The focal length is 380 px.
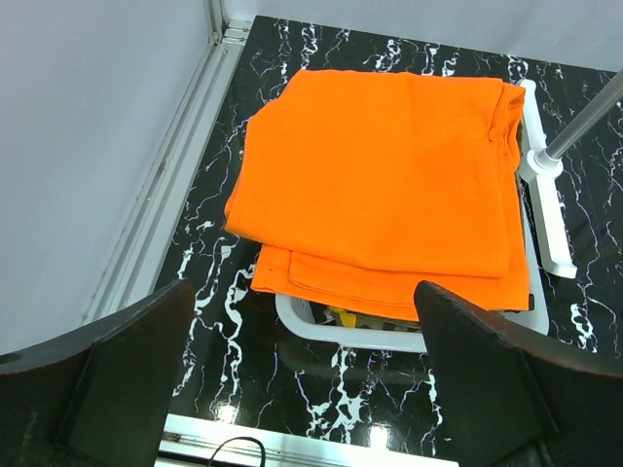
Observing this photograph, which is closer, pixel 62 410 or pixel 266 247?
pixel 62 410

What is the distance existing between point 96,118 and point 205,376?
324 mm

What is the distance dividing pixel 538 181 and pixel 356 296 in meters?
0.377

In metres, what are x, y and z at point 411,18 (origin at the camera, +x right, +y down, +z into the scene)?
(0.182, -0.403, 0.694)

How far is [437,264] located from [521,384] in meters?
0.283

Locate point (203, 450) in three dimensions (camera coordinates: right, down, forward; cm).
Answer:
(-11.2, 22.0, 38.6)

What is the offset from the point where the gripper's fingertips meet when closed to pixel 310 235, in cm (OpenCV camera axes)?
(-0.1, -2.0, 21.3)

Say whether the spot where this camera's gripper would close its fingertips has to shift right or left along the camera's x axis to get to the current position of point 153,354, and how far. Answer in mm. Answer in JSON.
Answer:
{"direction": "left", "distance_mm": 43}

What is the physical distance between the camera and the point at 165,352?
11.5 centimetres

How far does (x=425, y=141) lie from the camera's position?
1.369ft

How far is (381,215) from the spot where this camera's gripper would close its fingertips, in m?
0.241

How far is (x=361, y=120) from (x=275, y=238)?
17.3cm

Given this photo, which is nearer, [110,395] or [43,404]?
[43,404]

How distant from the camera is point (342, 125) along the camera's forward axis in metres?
0.421

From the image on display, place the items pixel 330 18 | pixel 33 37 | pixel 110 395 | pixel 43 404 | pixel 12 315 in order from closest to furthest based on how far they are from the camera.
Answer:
pixel 43 404 < pixel 110 395 < pixel 33 37 < pixel 12 315 < pixel 330 18

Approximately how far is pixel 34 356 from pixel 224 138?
543 mm

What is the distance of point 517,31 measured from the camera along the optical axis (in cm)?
68.4

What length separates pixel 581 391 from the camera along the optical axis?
60mm

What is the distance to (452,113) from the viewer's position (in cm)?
42.6

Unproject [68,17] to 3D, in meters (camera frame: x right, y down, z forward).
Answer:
(-0.242, -0.219, 0.373)

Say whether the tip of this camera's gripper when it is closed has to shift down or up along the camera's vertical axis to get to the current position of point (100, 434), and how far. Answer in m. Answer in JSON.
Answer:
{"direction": "down", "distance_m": 0.022}

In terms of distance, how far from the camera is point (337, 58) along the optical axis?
684mm

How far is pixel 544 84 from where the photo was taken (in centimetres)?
69.2

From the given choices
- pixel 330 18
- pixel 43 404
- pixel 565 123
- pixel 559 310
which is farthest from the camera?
pixel 330 18

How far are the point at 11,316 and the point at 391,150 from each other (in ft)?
1.378

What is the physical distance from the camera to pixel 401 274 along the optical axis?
0.365m
